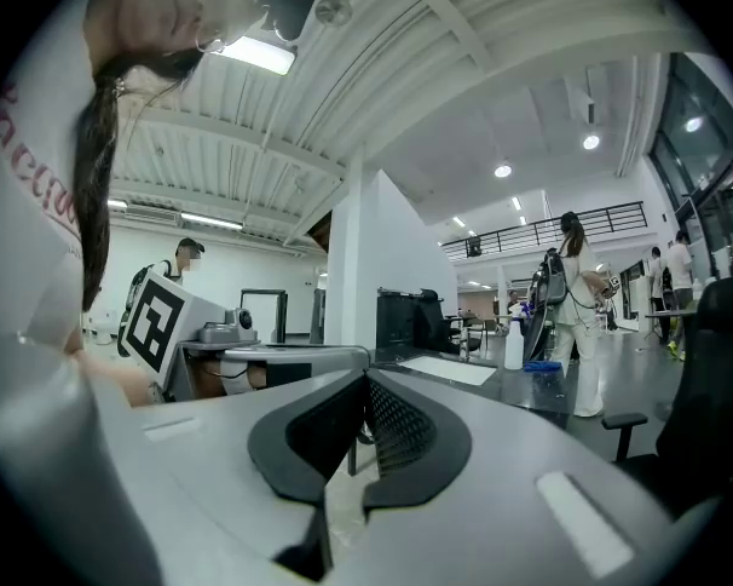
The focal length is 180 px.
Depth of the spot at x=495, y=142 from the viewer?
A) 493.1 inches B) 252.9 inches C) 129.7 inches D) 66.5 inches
C) 129.7 inches
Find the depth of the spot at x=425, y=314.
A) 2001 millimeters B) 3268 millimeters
A) 2001 millimeters
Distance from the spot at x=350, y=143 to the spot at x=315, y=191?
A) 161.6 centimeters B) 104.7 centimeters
B) 104.7 centimeters
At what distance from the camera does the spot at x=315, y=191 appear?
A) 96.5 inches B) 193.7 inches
A) 96.5 inches
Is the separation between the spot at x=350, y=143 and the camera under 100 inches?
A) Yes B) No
A) Yes
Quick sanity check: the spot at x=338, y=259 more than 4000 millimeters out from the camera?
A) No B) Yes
A) No
